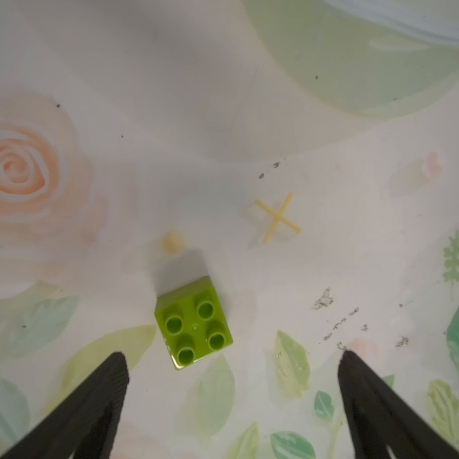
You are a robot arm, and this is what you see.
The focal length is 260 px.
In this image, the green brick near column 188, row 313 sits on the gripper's left.
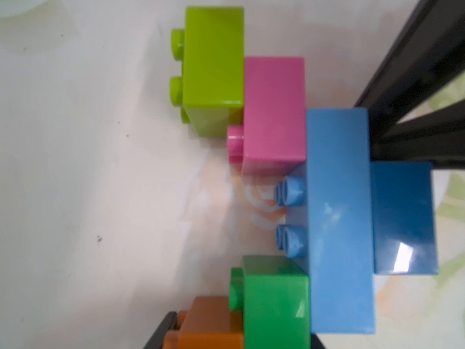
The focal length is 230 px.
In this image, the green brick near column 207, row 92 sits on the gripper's left.
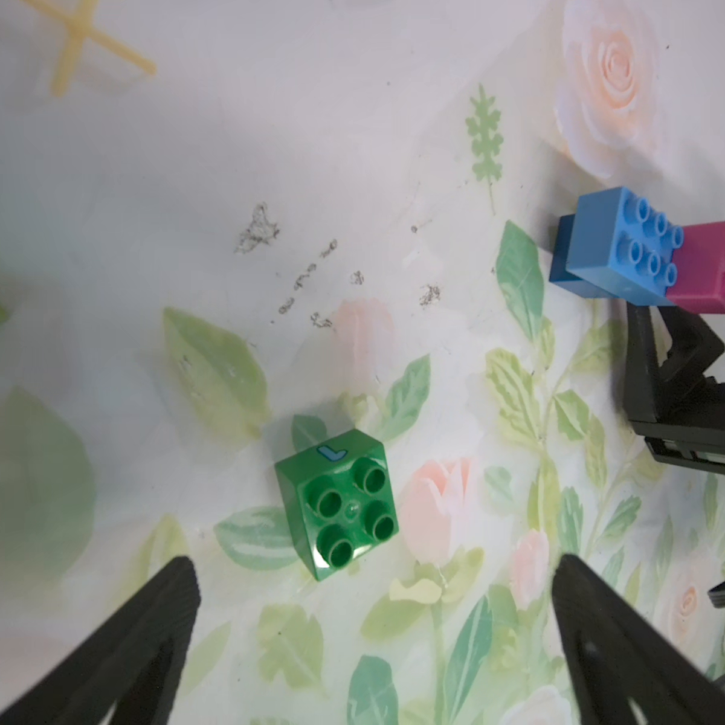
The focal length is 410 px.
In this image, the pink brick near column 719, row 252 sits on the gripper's right.
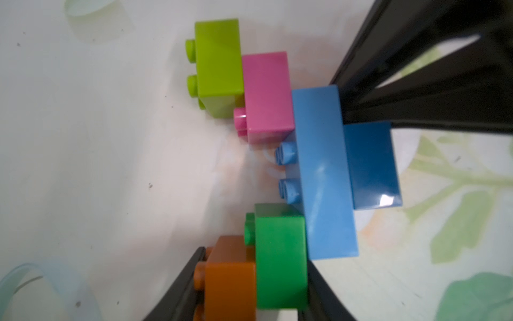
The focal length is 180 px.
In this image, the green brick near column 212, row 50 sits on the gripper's left.
